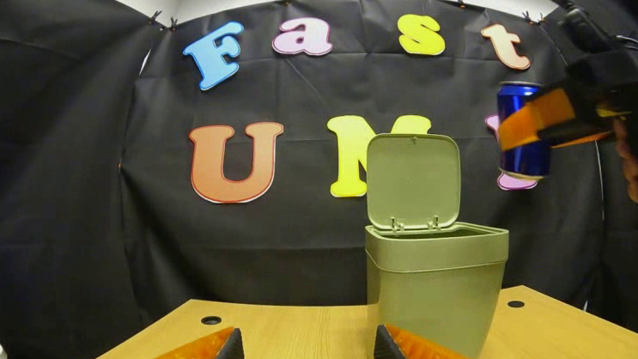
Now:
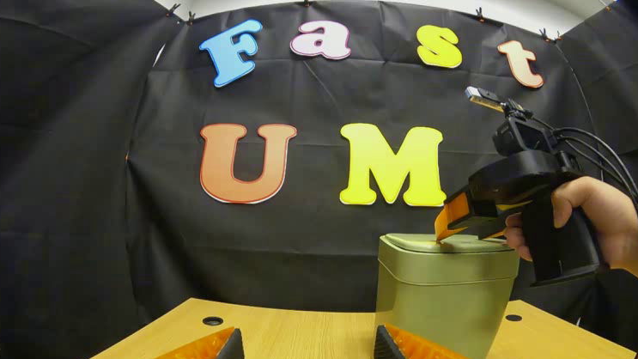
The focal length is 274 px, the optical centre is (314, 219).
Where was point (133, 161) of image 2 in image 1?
[126, 169]
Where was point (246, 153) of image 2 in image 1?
[235, 153]
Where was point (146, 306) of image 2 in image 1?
[148, 310]
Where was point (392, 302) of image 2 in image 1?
[378, 292]
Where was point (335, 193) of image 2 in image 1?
[325, 187]
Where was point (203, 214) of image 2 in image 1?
[197, 216]
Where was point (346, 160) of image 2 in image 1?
[334, 153]
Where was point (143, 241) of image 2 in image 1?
[141, 246]
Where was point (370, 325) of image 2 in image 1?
[365, 318]
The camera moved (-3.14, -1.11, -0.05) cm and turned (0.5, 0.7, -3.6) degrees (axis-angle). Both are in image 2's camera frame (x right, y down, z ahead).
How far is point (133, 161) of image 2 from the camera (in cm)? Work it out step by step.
Match in image 1: (126, 169)
Lens distortion: too large to triangulate
Depth ≈ 73.2 cm
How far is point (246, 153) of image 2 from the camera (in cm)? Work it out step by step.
Match in image 1: (235, 153)
Lens distortion: too large to triangulate
Depth ≈ 80.1 cm
